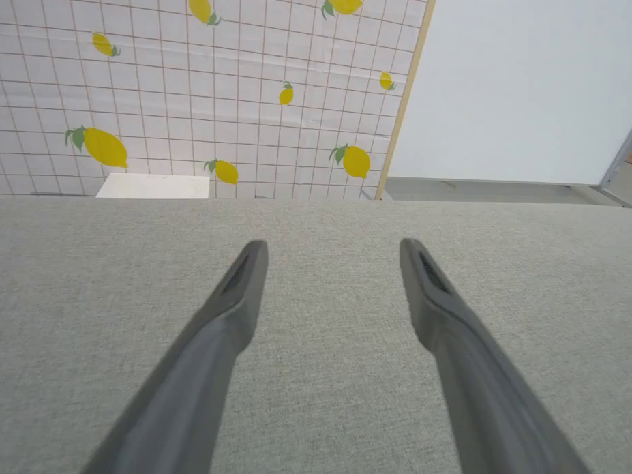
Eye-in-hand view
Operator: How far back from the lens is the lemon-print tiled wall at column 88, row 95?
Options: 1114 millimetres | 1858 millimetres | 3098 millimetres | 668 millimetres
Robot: 668 millimetres
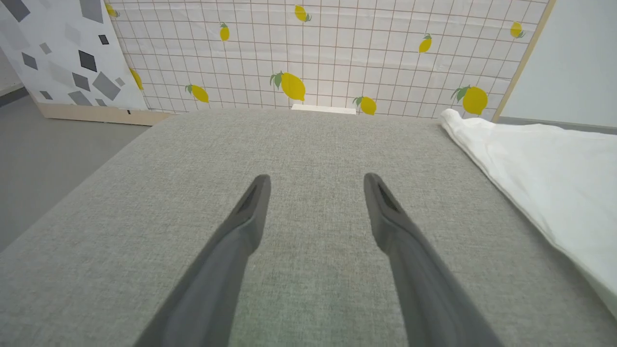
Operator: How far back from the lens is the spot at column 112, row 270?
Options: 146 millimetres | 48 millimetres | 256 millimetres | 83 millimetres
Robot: 146 millimetres
